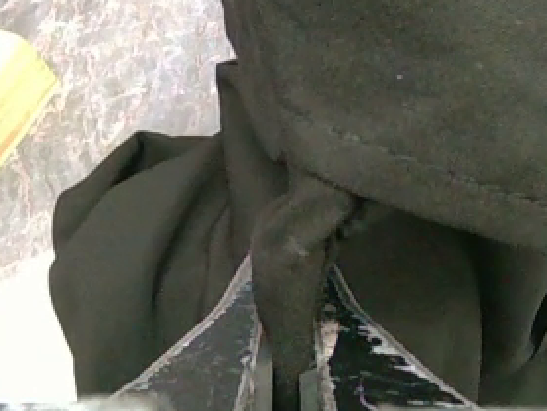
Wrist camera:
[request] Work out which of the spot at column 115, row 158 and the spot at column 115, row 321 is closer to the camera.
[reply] the spot at column 115, row 321
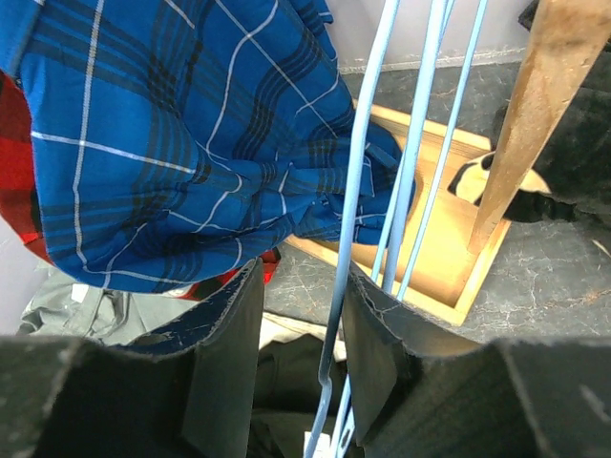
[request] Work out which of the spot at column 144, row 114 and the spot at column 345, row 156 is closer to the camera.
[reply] the spot at column 144, row 114
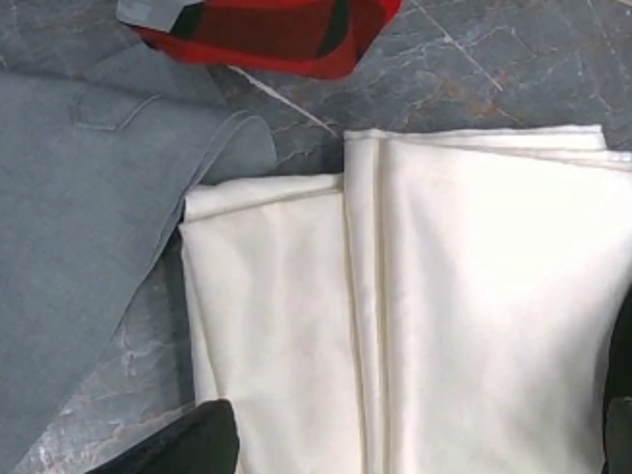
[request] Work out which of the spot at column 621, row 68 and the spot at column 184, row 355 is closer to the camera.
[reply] the spot at column 184, row 355
